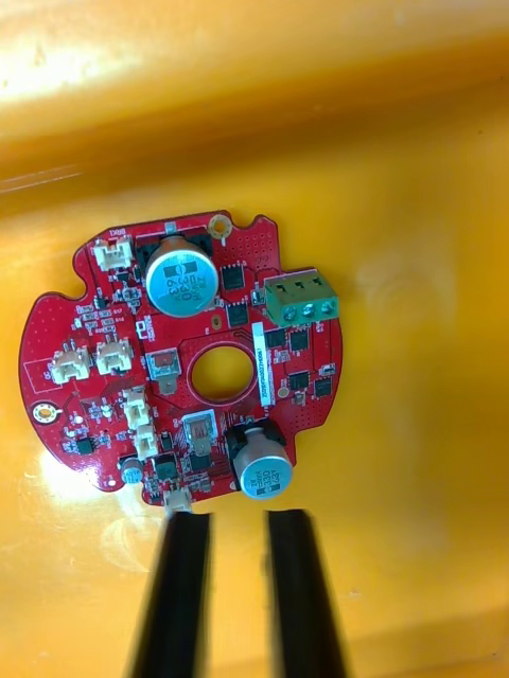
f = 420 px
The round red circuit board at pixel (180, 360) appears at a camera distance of 4.8 inches.
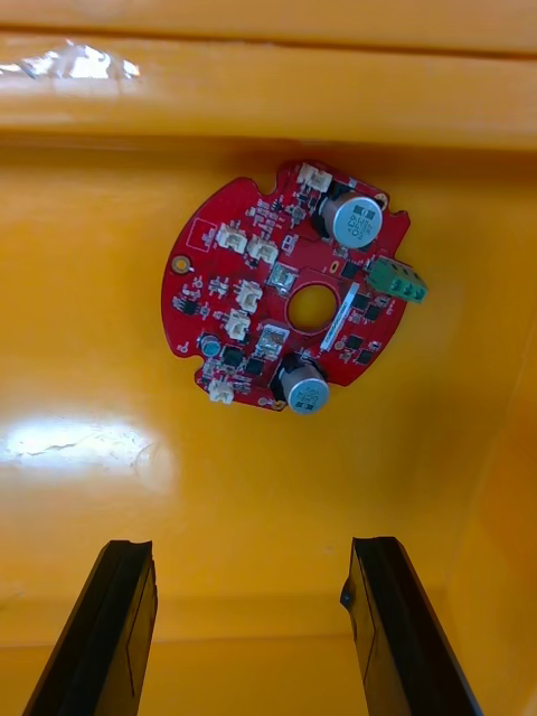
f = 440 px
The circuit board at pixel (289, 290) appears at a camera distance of 6.0 inches.
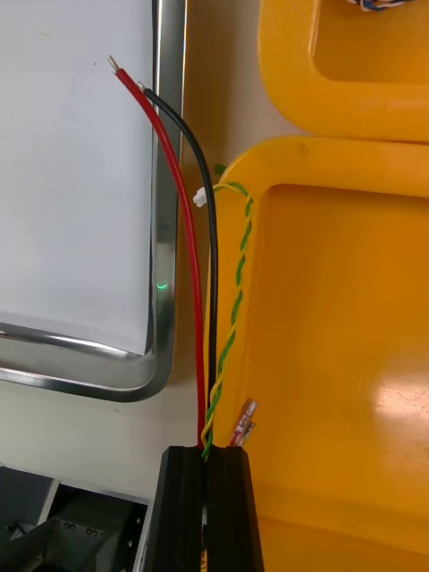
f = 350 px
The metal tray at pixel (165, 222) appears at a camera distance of 7.1 inches.
